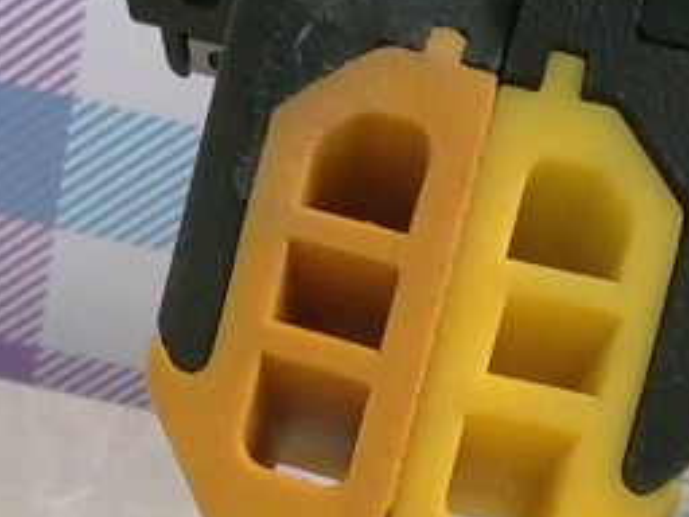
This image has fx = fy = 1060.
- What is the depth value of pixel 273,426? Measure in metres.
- About 0.107 m from the camera.
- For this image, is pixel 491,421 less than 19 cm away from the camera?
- Yes
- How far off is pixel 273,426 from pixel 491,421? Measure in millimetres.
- ~24 mm
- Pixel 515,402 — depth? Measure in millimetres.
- 95 mm, roughly.
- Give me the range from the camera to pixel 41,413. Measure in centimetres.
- The camera is 62.1 cm from pixel 41,413.
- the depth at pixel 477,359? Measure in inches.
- Roughly 3.8 in from the viewpoint.
